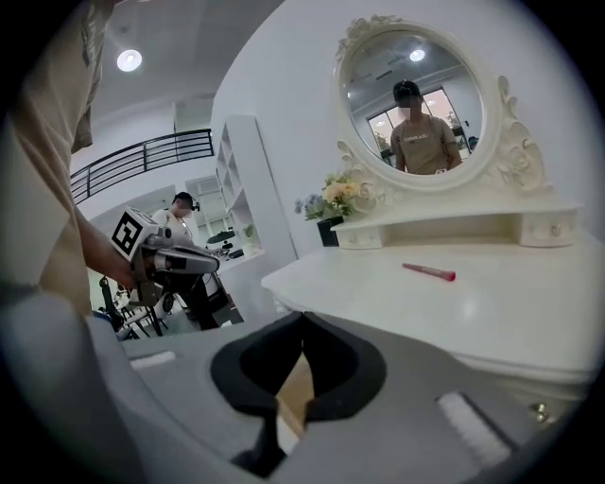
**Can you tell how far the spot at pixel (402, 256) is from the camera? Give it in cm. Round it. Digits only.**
33

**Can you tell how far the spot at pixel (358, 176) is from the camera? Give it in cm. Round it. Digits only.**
50

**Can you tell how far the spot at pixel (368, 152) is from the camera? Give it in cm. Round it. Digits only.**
44

